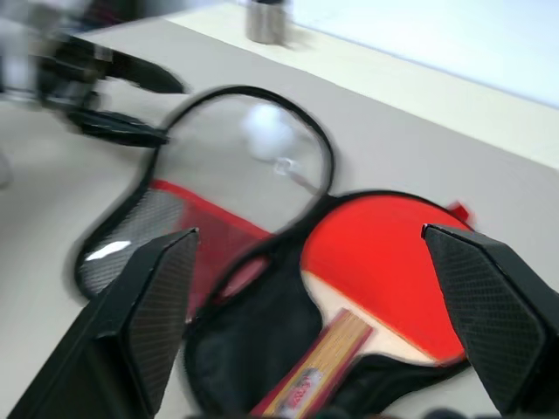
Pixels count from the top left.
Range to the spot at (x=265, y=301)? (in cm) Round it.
26 cm, roughly.
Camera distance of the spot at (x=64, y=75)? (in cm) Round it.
Approximately 27 cm.
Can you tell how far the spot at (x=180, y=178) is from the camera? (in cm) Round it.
Looks like 35 cm.
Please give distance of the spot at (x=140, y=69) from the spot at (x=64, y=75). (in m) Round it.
About 0.06 m, straight-line.
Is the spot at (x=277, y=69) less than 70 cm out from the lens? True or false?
true
